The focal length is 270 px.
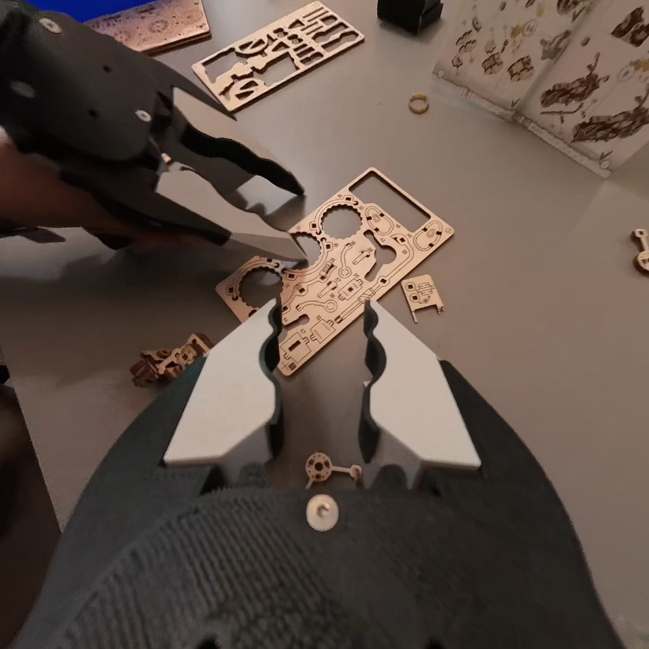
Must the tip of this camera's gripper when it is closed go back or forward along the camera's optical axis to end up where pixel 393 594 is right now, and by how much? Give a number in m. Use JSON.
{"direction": "back", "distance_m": 0.112}

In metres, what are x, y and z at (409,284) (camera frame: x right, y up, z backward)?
(0.061, 0.029, -0.196)

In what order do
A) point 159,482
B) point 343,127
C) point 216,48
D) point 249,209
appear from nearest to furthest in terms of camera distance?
point 159,482 < point 249,209 < point 343,127 < point 216,48

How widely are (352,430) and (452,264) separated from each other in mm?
138

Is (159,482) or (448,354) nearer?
(159,482)

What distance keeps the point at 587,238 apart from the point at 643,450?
0.464 feet

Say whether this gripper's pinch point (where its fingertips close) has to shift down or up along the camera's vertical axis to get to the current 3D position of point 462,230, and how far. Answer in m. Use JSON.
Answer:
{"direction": "up", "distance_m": 0.057}

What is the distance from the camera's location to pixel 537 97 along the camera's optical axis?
21.9 centimetres

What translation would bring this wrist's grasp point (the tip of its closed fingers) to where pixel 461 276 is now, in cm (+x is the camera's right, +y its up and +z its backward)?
(9.9, 2.0, -4.4)

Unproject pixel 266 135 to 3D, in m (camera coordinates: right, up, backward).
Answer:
(-0.055, 0.177, -0.255)

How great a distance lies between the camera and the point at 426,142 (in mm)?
238

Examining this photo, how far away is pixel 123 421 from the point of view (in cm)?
18.3

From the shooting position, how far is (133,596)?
0.04 meters

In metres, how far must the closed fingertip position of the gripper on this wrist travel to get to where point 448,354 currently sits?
0.09

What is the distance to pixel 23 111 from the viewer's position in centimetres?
10.6

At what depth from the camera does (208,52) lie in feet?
0.99

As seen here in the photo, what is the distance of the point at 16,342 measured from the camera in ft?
0.68

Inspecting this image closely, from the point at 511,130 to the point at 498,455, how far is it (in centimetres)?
28.7

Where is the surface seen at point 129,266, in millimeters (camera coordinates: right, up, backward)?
(-159, 47, -222)

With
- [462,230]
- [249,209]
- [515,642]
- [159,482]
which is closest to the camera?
[515,642]

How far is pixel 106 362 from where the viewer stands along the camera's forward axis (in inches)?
7.76

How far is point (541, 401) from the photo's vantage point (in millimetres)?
167

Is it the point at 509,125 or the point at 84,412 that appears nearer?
the point at 84,412

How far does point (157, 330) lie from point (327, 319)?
0.13 m

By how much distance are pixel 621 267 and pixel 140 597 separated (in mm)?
288

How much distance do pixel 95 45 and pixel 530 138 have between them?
0.989 feet

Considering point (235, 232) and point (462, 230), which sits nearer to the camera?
point (235, 232)
